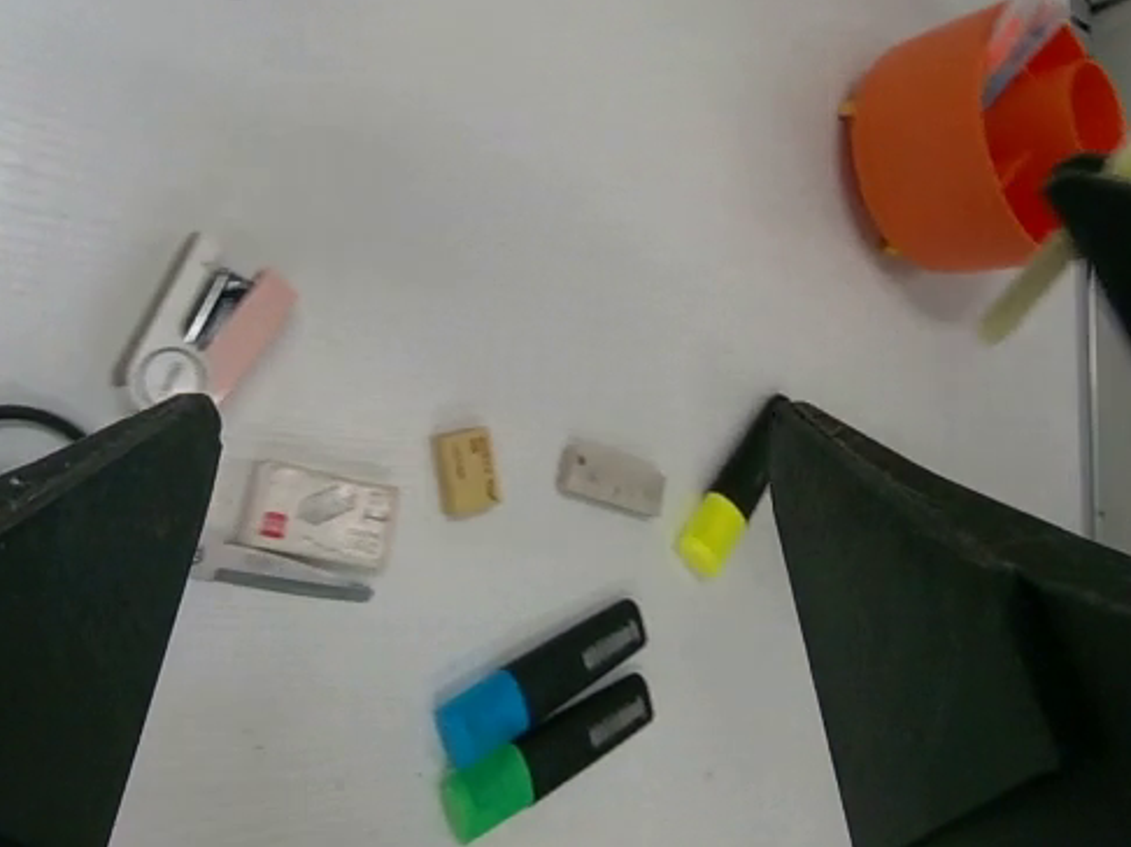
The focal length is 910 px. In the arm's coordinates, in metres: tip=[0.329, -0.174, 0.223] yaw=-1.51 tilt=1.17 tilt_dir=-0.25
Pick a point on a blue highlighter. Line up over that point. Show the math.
Blue highlighter: at (508, 703)
Going straight down, the gripper lands at: (158, 446)
Gap right in the image ≈ 0.137 m
Gap up in the image ≈ -0.099 m
Image right, in the arm's axes = (cos(yaw), sin(yaw)) = (cos(-1.51), sin(-1.51)) = (0.061, -0.998)
Image up, in the arm's axes = (-sin(yaw), cos(yaw)) = (0.998, 0.061)
Move = gap right × image right + gap up × image up = 0.137 × (0.061, -0.998) + (-0.099) × (0.998, 0.061) = (-0.090, -0.143) m
Goal = tip + move = (0.329, -0.174) + (-0.090, -0.143) = (0.239, -0.317) m
Distance to move = √((-0.090)² + (-0.143)²) = 0.169 m
Lined up to begin with (within 0.02 m)? 0.169 ≥ 0.02, so no
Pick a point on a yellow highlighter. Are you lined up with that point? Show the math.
Yellow highlighter: at (713, 529)
Going straight down, the gripper lands at: (158, 446)
Gap right in the image ≈ 0.253 m
Gap up in the image ≈ -0.033 m
Image right, in the arm's axes = (cos(yaw), sin(yaw)) = (cos(-1.51), sin(-1.51)) = (0.061, -0.998)
Image up, in the arm's axes = (-sin(yaw), cos(yaw)) = (0.998, 0.061)
Move = gap right × image right + gap up × image up = 0.253 × (0.061, -0.998) + (-0.033) × (0.998, 0.061) = (-0.018, -0.255) m
Goal = tip + move = (0.329, -0.174) + (-0.018, -0.255) = (0.311, -0.429) m
Distance to move = √((-0.018)² + (-0.255)²) = 0.256 m
Lined up (within 0.02 m)? 0.256 ≥ 0.02, so no
